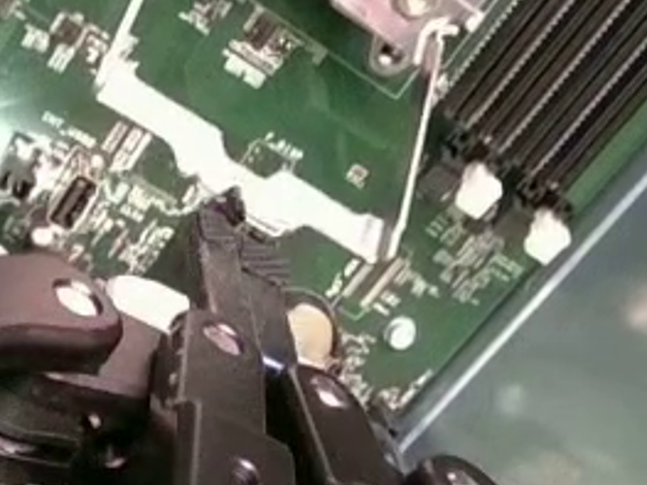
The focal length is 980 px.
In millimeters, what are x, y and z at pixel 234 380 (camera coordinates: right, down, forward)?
(-11, 17, 117)

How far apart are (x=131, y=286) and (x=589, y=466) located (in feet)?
0.36

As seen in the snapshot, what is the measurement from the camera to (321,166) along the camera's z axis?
22.7 centimetres

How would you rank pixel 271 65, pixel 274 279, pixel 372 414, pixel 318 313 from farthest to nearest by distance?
pixel 372 414 → pixel 318 313 → pixel 271 65 → pixel 274 279

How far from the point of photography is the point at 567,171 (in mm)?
235

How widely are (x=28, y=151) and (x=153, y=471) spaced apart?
5.21 inches

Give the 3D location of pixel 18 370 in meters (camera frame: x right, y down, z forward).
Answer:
(-0.033, 0.014, 0.101)

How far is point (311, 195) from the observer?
0.23 meters

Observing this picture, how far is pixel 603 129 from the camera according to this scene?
0.765 feet

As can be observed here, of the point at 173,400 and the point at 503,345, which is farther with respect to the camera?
the point at 503,345

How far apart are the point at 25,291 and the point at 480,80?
0.14 m

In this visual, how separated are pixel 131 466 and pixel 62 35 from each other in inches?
4.79

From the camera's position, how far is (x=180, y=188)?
0.22 m

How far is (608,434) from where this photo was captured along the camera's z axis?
20.6 cm

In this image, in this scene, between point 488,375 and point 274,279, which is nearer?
point 274,279

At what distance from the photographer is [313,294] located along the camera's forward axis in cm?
24.0

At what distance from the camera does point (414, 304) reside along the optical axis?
0.809 feet

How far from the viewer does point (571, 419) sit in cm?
21.6

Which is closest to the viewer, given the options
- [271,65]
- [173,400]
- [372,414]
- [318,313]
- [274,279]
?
[173,400]

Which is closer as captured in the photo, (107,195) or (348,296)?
(107,195)

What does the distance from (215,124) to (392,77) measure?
0.130ft

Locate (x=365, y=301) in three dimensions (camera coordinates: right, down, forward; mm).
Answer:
(10, 15, 244)

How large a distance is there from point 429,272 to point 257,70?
6.6 cm
